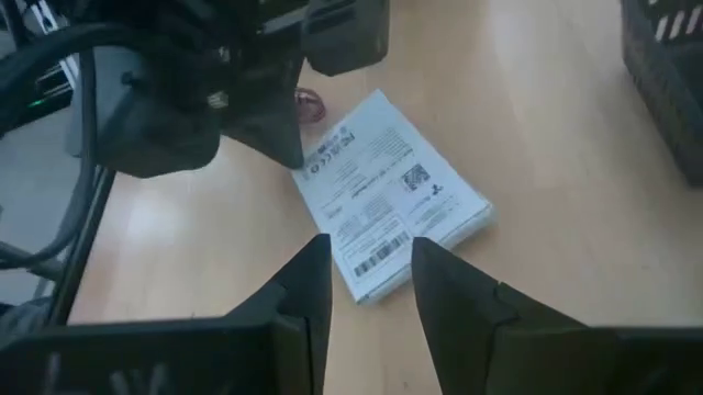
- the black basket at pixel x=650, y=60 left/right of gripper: Right
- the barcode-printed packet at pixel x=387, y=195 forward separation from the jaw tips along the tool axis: 99 mm
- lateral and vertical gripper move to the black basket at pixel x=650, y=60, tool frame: 125 mm to the right, 57 mm up
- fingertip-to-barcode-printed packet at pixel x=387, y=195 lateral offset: 11 mm to the right
